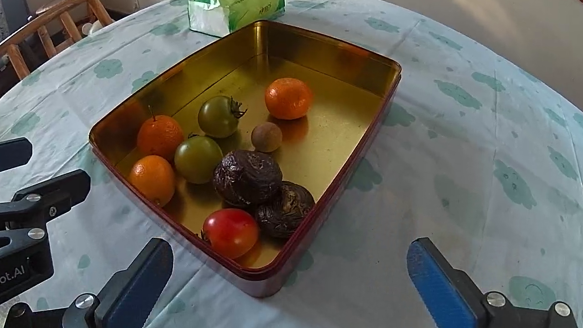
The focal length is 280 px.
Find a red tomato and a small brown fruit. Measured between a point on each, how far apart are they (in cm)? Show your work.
Red tomato: at (231, 233), depth ≈ 15.9 cm
Small brown fruit: at (266, 136), depth ≈ 22.0 cm
Gap in the image plane ≈ 6.3 cm
Depth gap = 22.0 − 15.9 = 6.1 cm
Distance = √(gap in the image plane² + depth gap²) = √(6.3² + 6.1²) = 8.8 cm
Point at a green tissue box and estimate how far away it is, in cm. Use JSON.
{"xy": [237, 4], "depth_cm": 34.4}
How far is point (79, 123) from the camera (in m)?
0.25
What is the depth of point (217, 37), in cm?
37.4
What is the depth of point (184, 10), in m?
0.46
